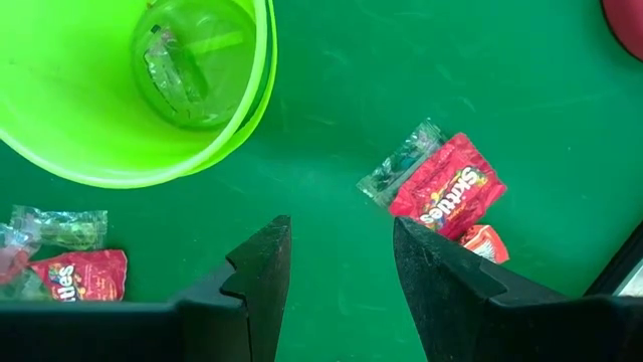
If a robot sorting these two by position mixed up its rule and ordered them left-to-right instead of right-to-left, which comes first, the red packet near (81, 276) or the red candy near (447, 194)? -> the red packet
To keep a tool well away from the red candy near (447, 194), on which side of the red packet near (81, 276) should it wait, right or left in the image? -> left
